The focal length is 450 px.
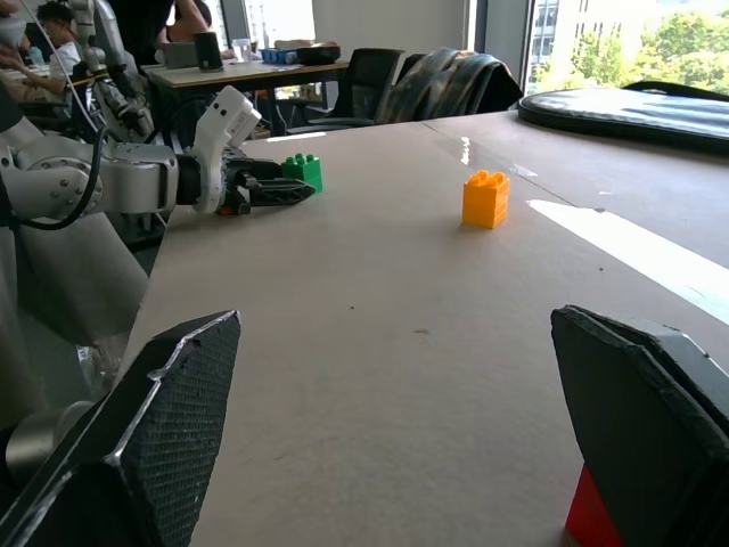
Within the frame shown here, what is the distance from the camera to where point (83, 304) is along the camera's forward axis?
788mm

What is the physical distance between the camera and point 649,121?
55.0 centimetres

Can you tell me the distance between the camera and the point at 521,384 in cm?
23.4

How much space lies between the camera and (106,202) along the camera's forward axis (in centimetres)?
39.0

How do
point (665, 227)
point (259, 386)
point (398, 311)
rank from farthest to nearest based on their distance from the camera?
1. point (665, 227)
2. point (398, 311)
3. point (259, 386)

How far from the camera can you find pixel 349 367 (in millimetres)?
256

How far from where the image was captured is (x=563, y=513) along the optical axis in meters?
0.17

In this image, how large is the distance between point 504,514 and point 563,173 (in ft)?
1.35

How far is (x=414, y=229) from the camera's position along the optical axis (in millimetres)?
402

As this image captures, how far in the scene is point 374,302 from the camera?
31.0 centimetres

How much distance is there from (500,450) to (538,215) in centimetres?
26.3

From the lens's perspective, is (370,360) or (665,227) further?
(665,227)

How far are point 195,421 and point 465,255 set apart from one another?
0.993ft

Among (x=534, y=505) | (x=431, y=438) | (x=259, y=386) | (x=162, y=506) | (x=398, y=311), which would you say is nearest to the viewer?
(x=162, y=506)

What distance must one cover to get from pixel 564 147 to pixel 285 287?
437 mm

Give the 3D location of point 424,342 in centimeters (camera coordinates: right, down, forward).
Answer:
(4.0, 4.1, 26.9)

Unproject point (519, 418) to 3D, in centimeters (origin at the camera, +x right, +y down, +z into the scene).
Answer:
(7.8, 7.0, 21.5)

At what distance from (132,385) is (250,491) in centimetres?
14.8

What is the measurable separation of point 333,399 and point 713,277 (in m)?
0.27

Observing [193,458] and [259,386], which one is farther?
[259,386]

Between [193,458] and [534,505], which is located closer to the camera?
[193,458]

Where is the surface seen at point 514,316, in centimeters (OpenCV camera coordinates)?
(9.9, 2.7, 28.3)

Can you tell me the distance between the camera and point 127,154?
1.296 feet
